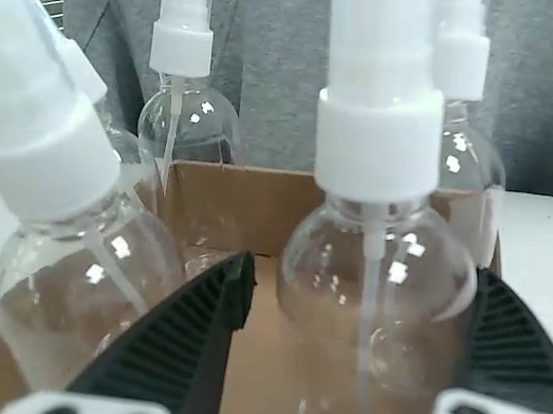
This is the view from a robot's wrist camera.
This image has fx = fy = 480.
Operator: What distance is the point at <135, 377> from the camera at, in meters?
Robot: 0.086
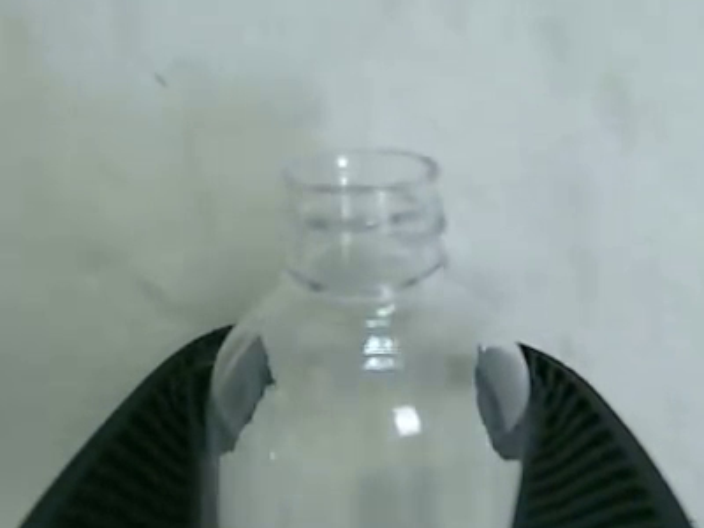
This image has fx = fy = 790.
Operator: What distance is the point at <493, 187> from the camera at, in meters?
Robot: 0.129
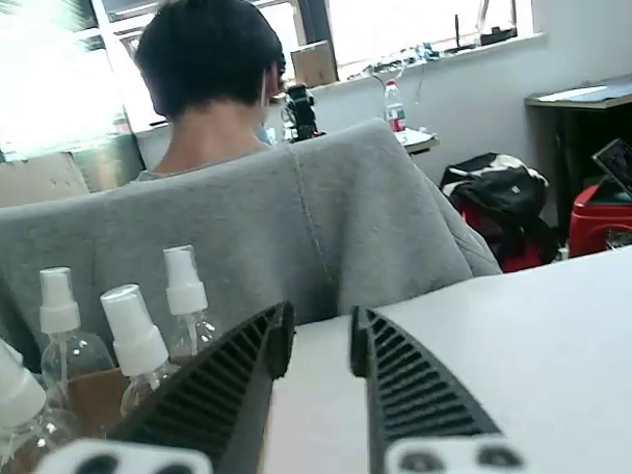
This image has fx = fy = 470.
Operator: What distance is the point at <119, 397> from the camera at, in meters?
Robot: 0.361
